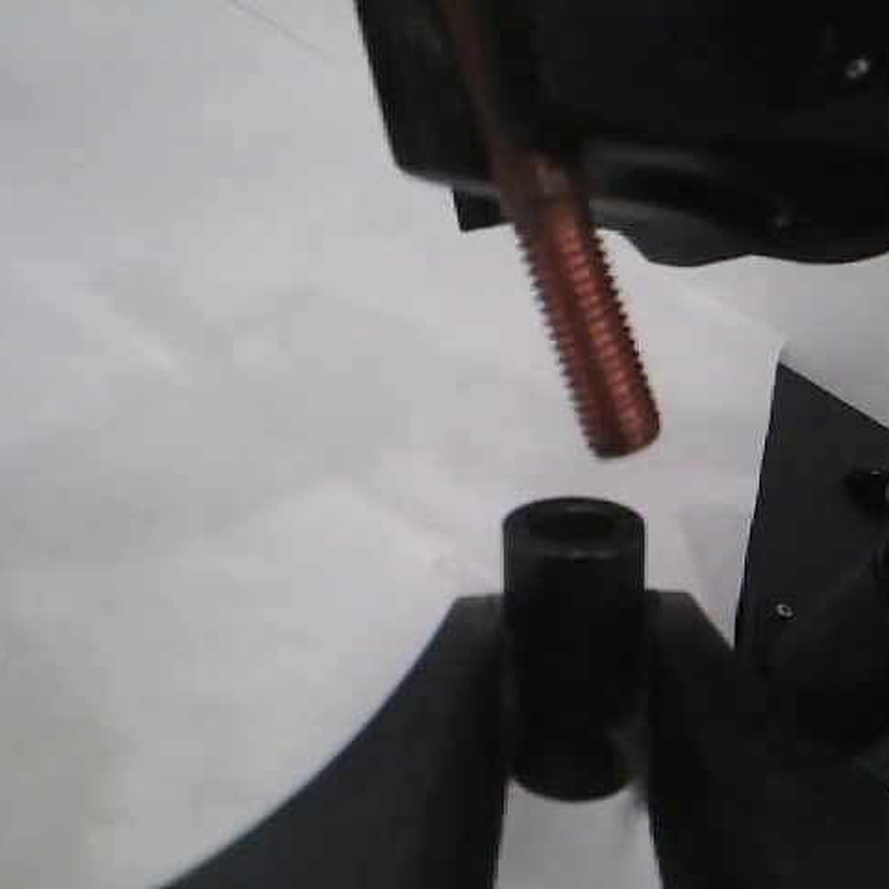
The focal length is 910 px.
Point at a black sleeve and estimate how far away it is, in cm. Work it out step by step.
Position in the image: (575, 623)
Edges: (575, 499), (575, 801)
Apparent size = 801 - 499 = 302 px
Real size ≈ 3.5 cm
Distance = focal length * real size / apparent size = 910 * 3.5 / 302 = 10.5 cm
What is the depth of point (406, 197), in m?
0.618
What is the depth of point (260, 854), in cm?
6.5
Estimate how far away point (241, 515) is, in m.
0.380
